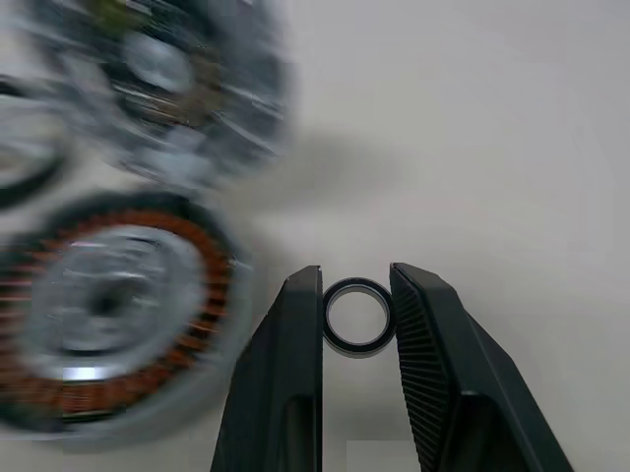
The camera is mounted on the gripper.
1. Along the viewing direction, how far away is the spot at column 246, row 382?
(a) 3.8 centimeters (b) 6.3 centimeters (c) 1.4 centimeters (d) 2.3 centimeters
b
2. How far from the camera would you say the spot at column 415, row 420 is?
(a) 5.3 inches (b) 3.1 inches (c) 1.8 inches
b
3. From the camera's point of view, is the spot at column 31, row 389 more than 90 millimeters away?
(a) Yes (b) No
a
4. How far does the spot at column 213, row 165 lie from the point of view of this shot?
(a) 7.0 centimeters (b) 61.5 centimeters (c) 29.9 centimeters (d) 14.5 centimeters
d
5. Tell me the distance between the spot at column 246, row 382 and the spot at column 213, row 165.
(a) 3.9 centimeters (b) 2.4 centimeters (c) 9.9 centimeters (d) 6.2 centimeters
c
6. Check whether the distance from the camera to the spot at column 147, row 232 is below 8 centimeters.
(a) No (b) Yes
a
